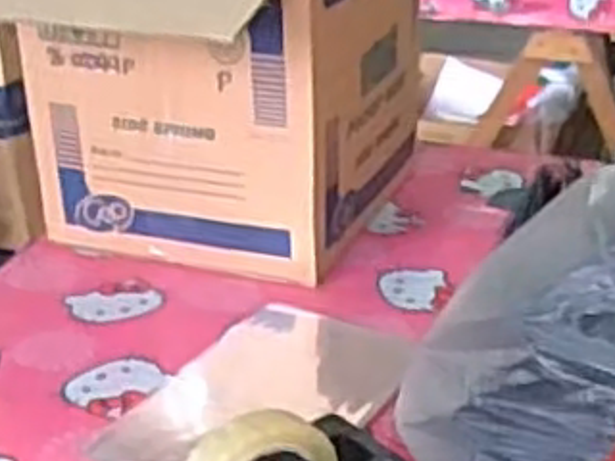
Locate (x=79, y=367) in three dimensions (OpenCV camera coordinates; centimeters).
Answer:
(-18.8, 11.4, 97.6)

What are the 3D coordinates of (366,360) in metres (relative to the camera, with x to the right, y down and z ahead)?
(0.056, 0.124, 1.127)

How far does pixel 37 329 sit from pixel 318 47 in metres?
0.348

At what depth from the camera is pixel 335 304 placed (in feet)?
3.537

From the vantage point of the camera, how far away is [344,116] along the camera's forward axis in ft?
3.577

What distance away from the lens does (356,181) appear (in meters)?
1.155

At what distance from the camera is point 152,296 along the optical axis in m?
1.092

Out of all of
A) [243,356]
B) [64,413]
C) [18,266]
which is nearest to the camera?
[64,413]

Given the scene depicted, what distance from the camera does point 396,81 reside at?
3.976 feet

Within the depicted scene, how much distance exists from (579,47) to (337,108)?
1423 mm

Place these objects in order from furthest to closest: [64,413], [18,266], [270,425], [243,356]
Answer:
1. [18,266]
2. [243,356]
3. [64,413]
4. [270,425]

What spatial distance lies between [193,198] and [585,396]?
0.540m

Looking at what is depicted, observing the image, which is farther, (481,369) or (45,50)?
(45,50)

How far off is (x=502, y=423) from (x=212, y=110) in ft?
1.580

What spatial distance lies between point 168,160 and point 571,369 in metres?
0.542

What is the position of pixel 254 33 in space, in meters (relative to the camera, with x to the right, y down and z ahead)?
(-0.044, -0.165, 1.008)

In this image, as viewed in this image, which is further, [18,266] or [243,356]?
[18,266]

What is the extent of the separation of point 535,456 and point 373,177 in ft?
1.924

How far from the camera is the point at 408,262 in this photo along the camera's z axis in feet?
3.739

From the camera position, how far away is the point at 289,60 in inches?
39.53

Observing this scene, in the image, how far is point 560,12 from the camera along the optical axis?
2295 mm

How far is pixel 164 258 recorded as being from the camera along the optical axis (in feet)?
3.727
